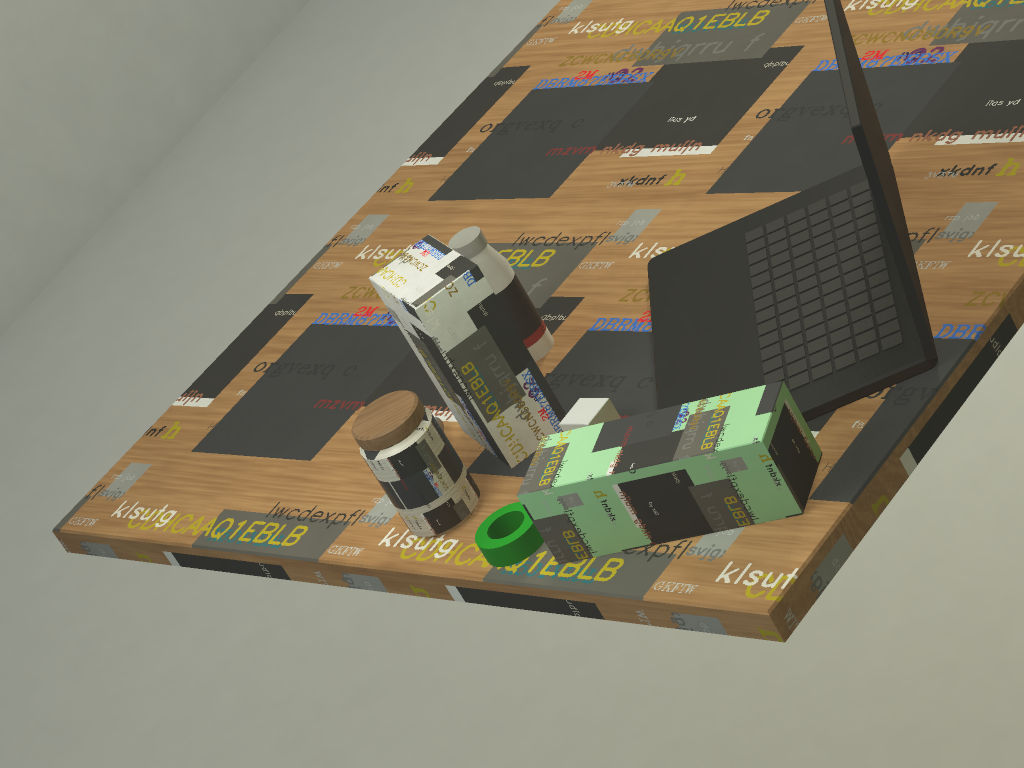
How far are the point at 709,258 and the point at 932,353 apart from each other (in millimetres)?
326

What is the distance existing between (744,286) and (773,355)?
12.4 centimetres

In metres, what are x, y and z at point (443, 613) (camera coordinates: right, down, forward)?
(-0.086, 0.289, 3.635)

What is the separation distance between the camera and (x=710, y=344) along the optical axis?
7.494 feet

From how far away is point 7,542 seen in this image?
4390 mm

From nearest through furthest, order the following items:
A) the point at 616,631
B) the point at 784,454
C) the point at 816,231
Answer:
the point at 784,454, the point at 816,231, the point at 616,631

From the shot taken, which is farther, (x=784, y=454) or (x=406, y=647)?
(x=406, y=647)

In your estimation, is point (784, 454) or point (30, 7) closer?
point (784, 454)

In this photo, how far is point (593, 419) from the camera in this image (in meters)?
2.241

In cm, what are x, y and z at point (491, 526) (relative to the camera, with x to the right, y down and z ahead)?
(-1.6, 10.9, 221.2)

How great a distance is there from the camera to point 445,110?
4.903 m

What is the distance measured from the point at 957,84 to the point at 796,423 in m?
0.507

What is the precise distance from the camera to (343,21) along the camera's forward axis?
5.476 metres

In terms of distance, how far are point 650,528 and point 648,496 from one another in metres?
0.031

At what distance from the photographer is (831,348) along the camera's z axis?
2.192 metres

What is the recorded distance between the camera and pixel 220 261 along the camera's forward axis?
4851mm

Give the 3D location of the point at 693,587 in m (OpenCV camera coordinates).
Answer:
(0.129, 0.145, 2.049)

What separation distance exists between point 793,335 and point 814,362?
5.4 cm

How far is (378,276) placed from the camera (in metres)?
2.304

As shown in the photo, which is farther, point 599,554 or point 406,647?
point 406,647

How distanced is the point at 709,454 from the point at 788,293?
28.3cm

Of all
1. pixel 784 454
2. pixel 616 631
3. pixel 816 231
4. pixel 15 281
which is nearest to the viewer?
pixel 784 454

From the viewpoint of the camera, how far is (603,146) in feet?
8.842
